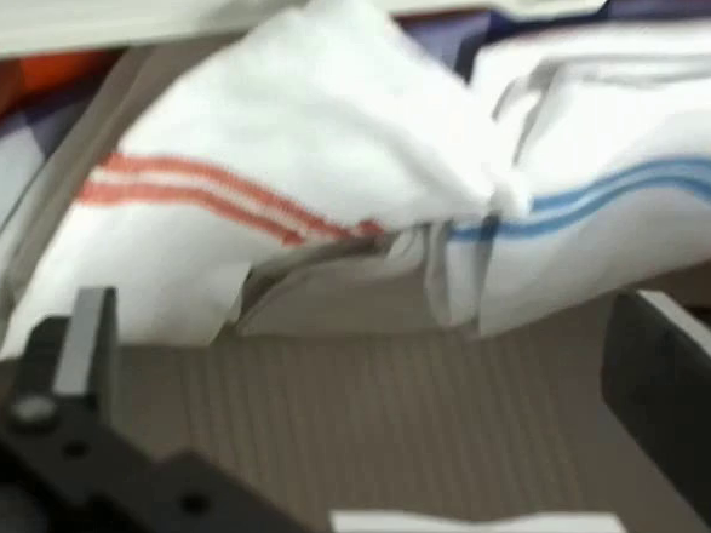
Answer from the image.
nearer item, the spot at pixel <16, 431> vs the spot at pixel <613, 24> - the spot at pixel <16, 431>
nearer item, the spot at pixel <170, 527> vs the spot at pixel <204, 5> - the spot at pixel <170, 527>
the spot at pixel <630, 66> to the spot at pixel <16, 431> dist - 27.3 cm
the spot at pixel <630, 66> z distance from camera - 32.5 cm
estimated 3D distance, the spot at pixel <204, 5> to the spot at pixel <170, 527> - 20.6 cm
